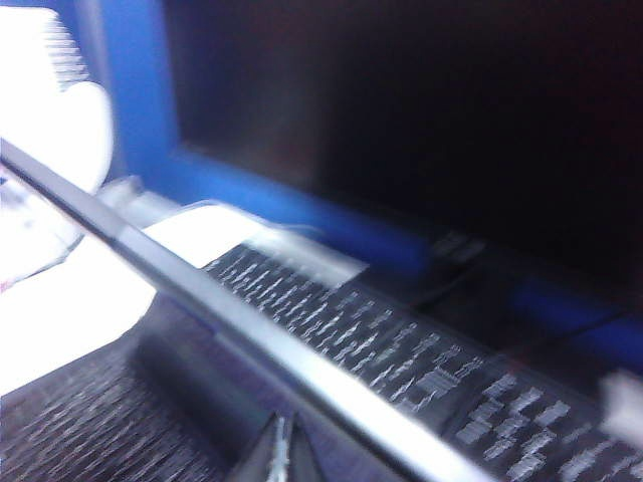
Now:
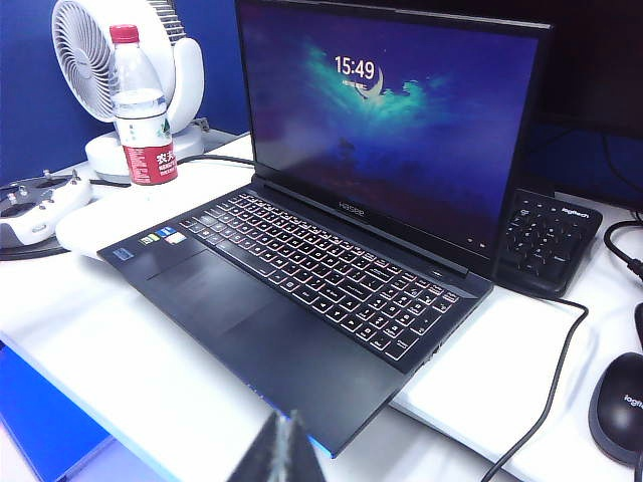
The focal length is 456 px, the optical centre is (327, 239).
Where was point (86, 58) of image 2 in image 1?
out of view
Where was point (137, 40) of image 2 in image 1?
out of view
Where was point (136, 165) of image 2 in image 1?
out of view
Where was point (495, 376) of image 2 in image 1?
out of view
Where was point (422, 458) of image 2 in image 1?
out of view
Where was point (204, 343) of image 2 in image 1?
out of view
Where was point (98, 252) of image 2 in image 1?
out of view
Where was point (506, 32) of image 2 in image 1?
out of view
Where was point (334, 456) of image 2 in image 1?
out of view
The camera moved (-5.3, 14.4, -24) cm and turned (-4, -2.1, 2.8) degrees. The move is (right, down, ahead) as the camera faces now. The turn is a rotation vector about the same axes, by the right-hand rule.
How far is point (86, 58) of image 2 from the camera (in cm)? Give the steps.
Match in image 1: out of view, so can't triangulate
Depth by eye ≈ 74.9 cm
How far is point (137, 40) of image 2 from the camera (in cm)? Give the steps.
Match in image 1: out of view, so can't triangulate
Depth by eye ≈ 54.9 cm
